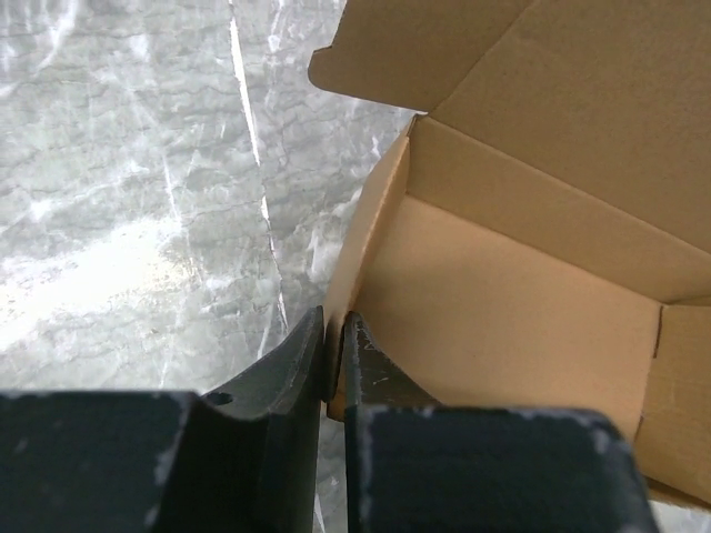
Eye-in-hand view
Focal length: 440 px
Input: How much does the wrist need to advance for the fingertips to be even with the cardboard box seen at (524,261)?
Output: About 2.0 inches
Input: Which way should I jog the tool to line it up with the cardboard box, left or right?
Output: Right
